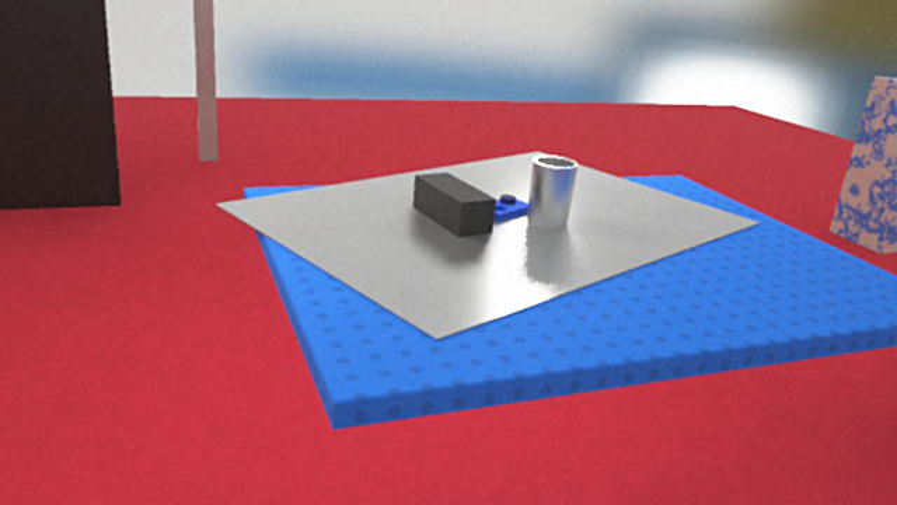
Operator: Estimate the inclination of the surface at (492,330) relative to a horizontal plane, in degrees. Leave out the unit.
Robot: 1
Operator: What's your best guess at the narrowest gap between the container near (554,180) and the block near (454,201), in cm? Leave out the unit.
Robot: 6.9
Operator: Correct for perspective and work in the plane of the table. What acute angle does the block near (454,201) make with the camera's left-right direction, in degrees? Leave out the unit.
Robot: 59
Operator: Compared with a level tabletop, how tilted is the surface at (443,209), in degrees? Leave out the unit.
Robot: 90
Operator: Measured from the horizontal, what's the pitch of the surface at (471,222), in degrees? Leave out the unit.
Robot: 90
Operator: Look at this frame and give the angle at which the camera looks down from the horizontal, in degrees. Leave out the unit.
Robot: 22
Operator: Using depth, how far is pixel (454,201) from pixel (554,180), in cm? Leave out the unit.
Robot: 13.8
